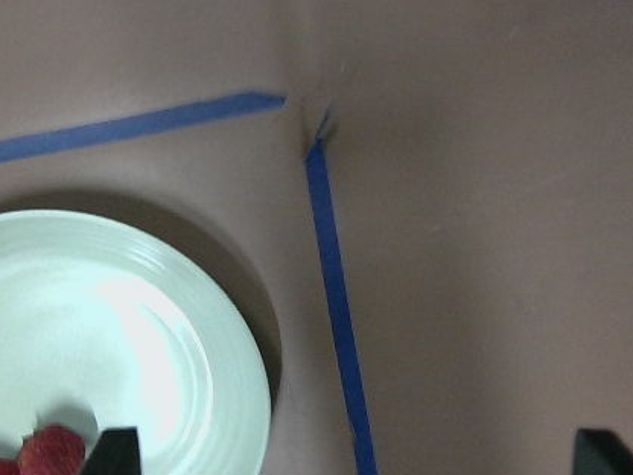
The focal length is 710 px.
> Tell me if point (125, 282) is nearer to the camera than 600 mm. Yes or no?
yes
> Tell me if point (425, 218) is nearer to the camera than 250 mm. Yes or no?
no
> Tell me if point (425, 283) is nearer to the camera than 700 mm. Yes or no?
yes
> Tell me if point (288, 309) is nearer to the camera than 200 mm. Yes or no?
no
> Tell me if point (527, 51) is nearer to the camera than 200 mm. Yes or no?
no
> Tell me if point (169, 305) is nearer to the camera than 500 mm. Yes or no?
yes
